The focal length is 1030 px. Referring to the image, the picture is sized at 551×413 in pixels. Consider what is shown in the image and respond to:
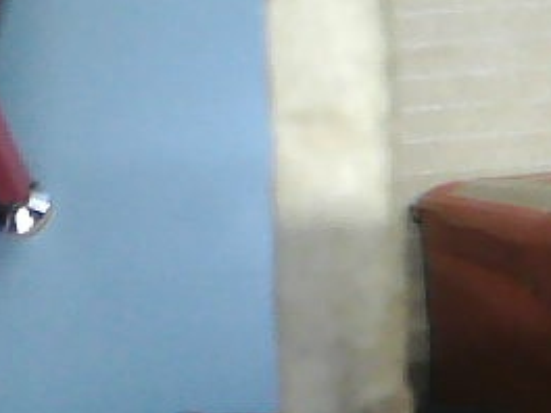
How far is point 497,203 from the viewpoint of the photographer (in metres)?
0.184

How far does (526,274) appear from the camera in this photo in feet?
0.510

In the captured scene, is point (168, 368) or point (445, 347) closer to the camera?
point (445, 347)

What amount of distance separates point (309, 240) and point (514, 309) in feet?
0.237

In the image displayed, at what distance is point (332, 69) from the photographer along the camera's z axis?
0.356 feet

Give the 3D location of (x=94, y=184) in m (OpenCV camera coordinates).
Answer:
(-0.182, -0.023, 1.056)

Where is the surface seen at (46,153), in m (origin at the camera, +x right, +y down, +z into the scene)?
(-0.231, -0.054, 1.060)

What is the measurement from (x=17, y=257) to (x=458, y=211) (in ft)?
2.940

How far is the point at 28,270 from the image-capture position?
1049mm

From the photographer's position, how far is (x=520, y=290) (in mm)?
161

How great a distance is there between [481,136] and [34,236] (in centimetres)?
84.5

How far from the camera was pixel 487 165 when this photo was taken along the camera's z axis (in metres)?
0.260

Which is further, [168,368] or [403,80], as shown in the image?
[168,368]

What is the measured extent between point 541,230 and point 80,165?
3.086ft

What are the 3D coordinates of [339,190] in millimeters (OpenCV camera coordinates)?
(6, -2, 105)

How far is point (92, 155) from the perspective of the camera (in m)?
1.058

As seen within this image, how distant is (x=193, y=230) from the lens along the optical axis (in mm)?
1047

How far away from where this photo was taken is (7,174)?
1.042m
